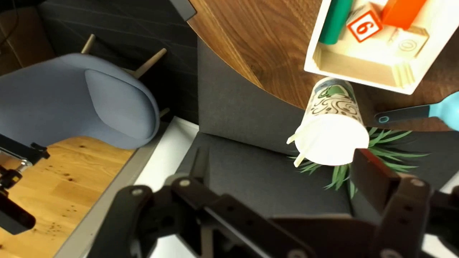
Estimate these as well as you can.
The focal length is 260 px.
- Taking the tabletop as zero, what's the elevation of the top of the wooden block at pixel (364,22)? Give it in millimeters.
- 32mm
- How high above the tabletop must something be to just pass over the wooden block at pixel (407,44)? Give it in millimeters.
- 28mm
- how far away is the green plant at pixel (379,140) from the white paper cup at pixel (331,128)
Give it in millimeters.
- 761mm
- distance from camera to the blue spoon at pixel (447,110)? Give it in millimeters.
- 359mm
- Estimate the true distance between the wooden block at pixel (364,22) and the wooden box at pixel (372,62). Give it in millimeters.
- 64mm
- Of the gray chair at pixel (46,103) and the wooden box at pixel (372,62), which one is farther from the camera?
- the gray chair
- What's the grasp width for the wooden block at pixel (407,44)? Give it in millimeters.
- 36mm
